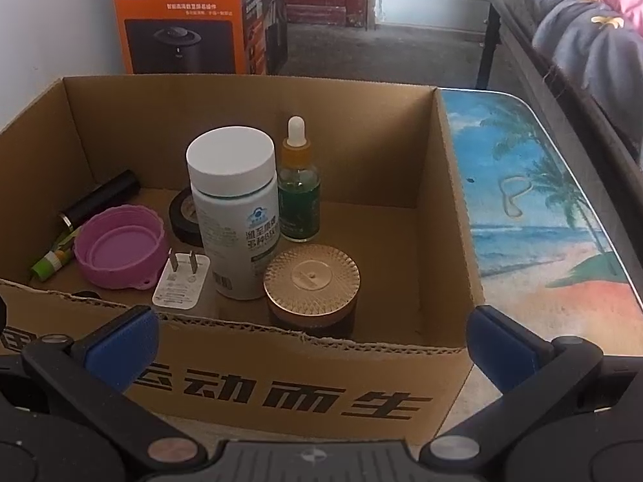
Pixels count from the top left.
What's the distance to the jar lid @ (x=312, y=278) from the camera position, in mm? approximately 275 millimetres
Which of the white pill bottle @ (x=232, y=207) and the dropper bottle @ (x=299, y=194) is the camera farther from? the dropper bottle
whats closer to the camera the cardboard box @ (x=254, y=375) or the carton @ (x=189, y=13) the cardboard box
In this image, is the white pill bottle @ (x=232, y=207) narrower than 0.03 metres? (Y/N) N
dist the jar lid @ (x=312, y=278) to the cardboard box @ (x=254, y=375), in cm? approximately 8.8 centimetres
